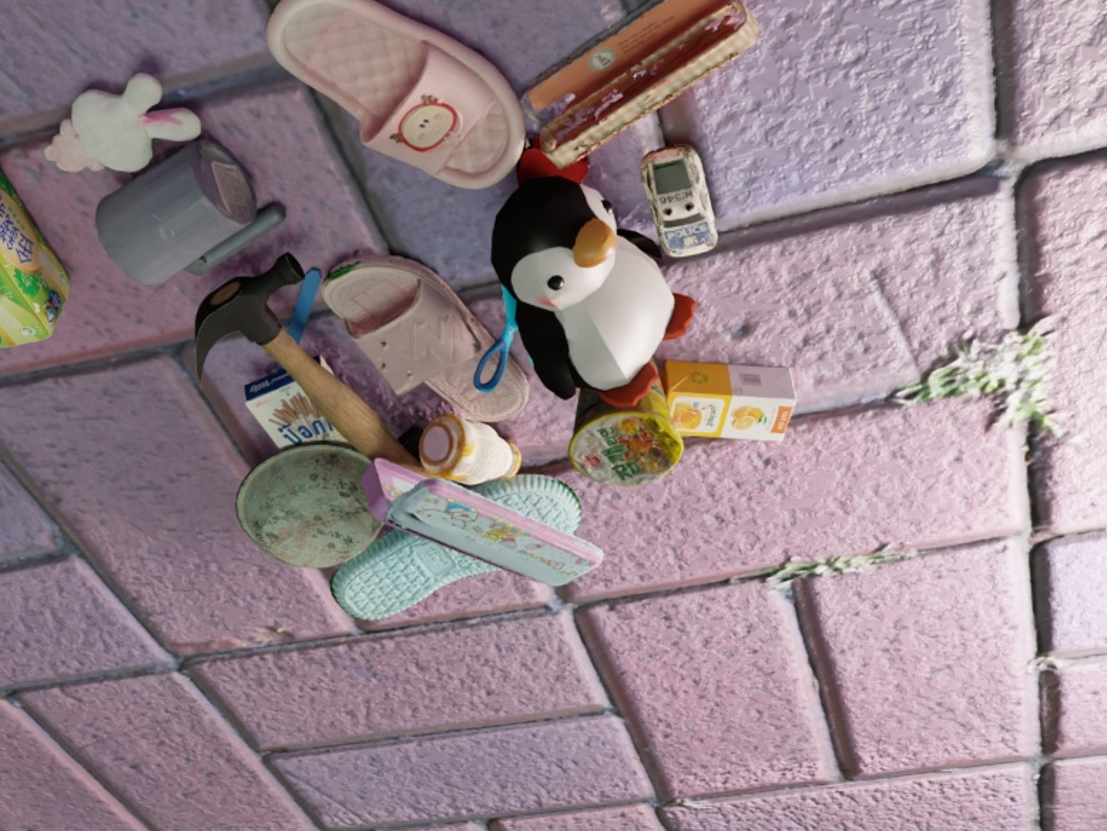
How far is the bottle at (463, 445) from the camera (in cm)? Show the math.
Opposite edges: (420, 438), (520, 467)
True size across the view ≈ 10.0 cm
Apparent size = sqrt((520 - 420)^2 + (467 - 438)^2) = 104 px
Focal length ≈ 1310 px
Depth = focal length * true size / apparent size = 1310 * 10.0 / 104 = 126.0 cm
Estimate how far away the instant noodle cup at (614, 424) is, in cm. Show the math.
Opposite edges: (599, 390), (632, 486)
True size across the view ≈ 9.1 cm
Apparent size = sqrt((632 - 599)^2 + (486 - 390)^2) = 102 px
Depth = focal length * true size / apparent size = 1310 * 9.1 / 102 = 116.9 cm
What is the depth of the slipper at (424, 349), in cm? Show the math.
Opposite edges: (353, 257), (492, 422)
True size across the view ≈ 19.4 cm
Apparent size = sqrt((492 - 353)^2 + (422 - 257)^2) = 216 px
Depth = focal length * true size / apparent size = 1310 * 19.4 / 216 = 117.7 cm
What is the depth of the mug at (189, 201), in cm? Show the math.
Opposite edges: (111, 260), (248, 172)
True size across the view ≈ 13.3 cm
Apparent size = sqrt((248 - 111)^2 + (260 - 172)^2) = 163 px
Depth = focal length * true size / apparent size = 1310 * 13.3 / 163 = 106.9 cm
